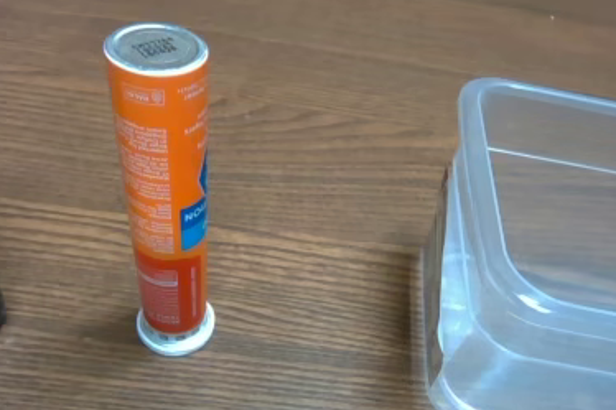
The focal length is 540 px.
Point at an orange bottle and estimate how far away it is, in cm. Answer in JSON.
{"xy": [155, 53], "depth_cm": 14.1}
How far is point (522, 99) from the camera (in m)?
0.234
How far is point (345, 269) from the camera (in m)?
0.286
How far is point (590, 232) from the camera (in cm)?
30.1
